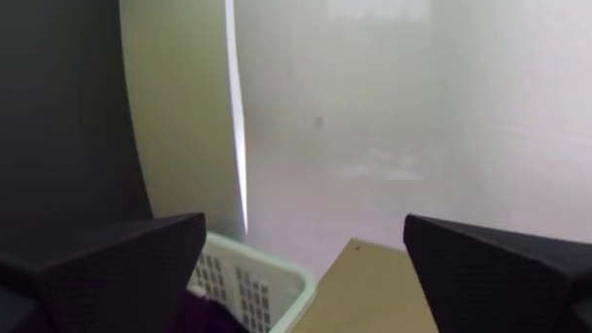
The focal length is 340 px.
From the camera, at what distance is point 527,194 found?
1.768ft

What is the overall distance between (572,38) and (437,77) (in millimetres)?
275

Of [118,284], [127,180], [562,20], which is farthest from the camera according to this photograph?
[127,180]

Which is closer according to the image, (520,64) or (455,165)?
(520,64)

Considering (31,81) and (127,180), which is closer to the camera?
(31,81)

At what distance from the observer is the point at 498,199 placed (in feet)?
1.89

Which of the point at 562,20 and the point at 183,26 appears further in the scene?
the point at 183,26

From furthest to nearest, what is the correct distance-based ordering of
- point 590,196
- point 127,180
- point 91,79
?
point 127,180 > point 91,79 > point 590,196

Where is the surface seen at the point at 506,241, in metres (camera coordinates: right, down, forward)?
(0.046, 0.017, 0.063)

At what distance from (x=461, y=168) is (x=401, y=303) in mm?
286

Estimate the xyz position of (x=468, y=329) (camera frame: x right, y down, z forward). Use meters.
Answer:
(0.042, 0.042, 0.069)

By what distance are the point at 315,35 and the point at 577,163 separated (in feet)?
1.93

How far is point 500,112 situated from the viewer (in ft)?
1.72

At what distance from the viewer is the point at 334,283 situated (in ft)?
1.73

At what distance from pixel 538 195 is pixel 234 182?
765 mm

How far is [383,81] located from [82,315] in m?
0.64

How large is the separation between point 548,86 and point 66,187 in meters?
1.30

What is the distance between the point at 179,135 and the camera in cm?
102.8

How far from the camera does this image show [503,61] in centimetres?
49.1

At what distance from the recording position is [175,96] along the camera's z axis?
3.210 ft

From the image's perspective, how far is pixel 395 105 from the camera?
0.63 metres

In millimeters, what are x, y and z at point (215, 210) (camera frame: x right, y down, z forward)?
(-254, 142, 1048)

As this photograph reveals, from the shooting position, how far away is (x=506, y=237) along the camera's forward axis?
0.07 meters
